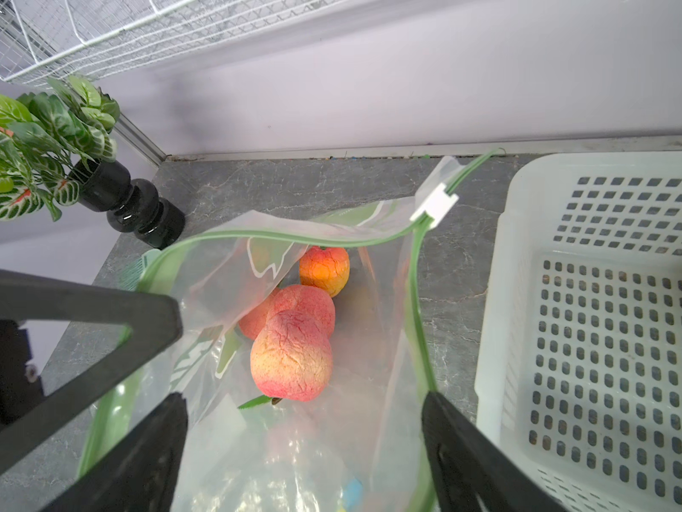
- how far is the hand from the peach near (292, 361) at the finger tips
Give it in inches.
- 5.8 inches
- How far in the gripper's pointing direction does the basket near (593, 368) lie beyond the fingertips? Give it in inches.
- 4.8 inches
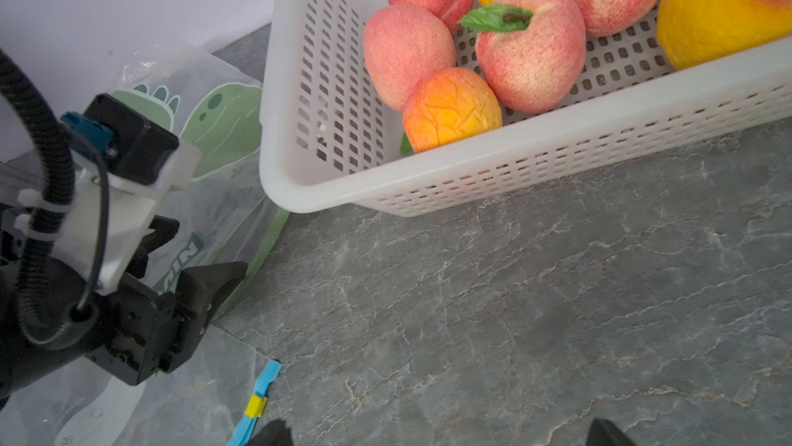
- how far is the hand from the white basket near (332, 133) at the finger tips
Give it in inches.
- 7.9 inches
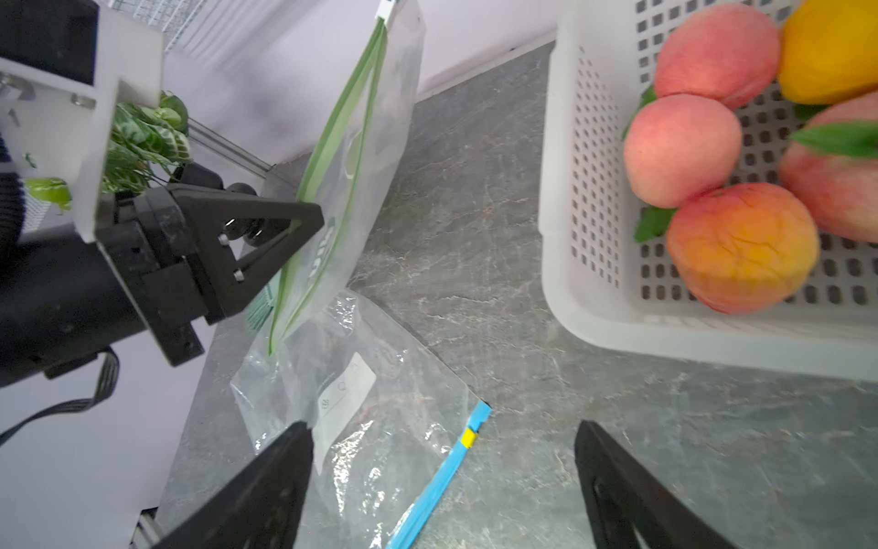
- how far is the hand from the white basket near (617, 296) at the finger tips
Give it in inches.
- 7.6 inches
